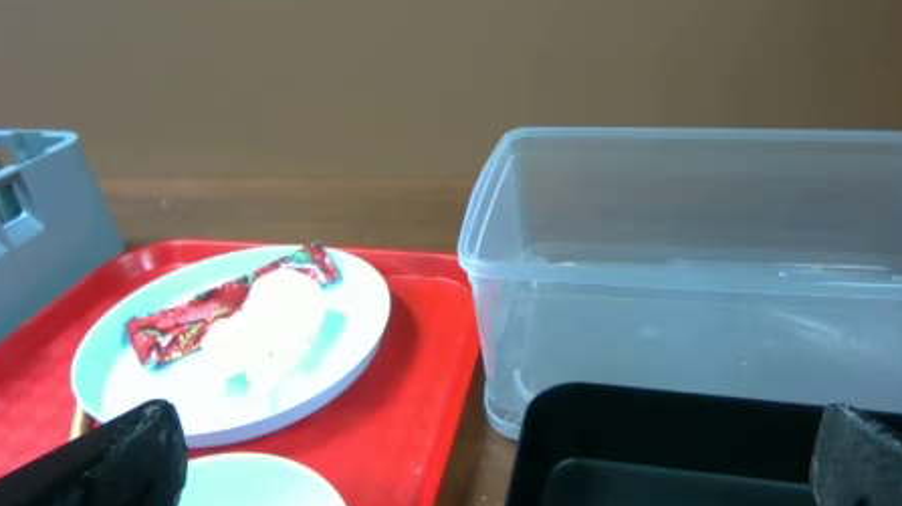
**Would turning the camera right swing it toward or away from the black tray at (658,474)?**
toward

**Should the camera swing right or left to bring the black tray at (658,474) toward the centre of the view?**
right

